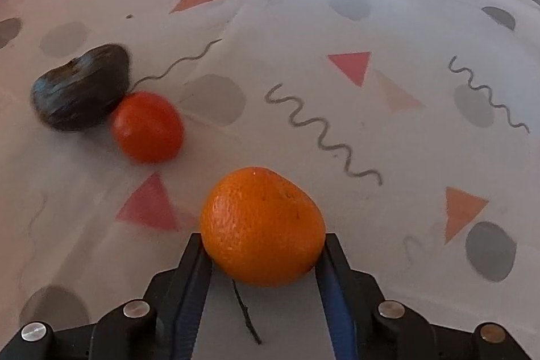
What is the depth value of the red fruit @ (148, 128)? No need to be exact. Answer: 13 cm
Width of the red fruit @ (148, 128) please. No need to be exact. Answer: 3 cm
